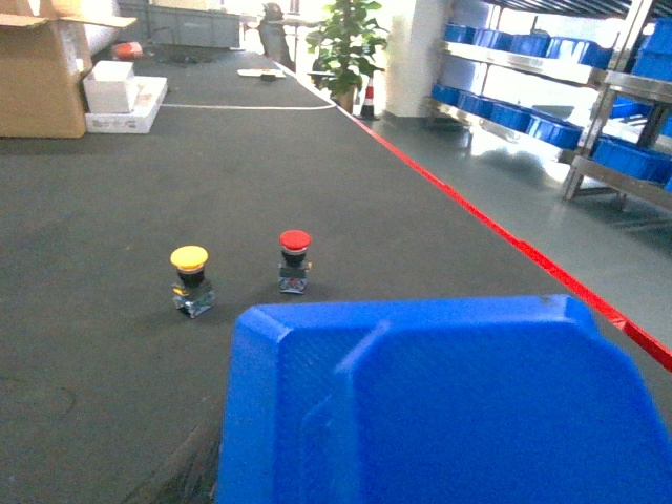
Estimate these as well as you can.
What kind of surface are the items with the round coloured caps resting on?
A dark grey, flat surface
Depth to pixel [92, 280], please. No need to be exact.
55 centimeters
Is the blue bin @ [420, 403] nearer to the point the photo was taken from than the yellow button @ [190, 277]? Reply YES or NO.
YES
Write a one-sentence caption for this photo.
Two push buttons, one yellow and one red, sit on a dark surface behind a blurry blue object.
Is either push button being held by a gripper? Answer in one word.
No
Are the camera and pixel [297, 171] separated by more than 50 centimeters? Reply YES or NO.
YES
